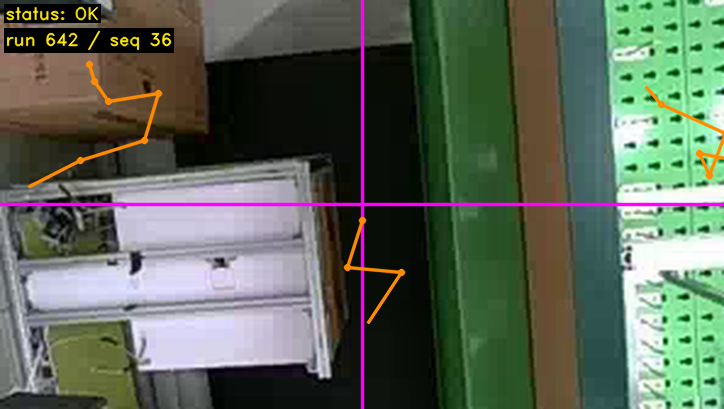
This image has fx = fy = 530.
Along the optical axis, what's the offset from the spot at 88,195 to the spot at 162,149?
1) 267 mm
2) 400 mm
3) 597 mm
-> 1) 267 mm
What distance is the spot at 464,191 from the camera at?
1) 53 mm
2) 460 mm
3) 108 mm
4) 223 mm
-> 2) 460 mm
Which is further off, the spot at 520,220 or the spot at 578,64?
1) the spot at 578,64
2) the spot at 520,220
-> 2) the spot at 520,220
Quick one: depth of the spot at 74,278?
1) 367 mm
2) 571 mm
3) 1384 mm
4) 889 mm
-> 4) 889 mm
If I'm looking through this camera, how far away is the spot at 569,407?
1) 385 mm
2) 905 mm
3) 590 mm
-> 1) 385 mm
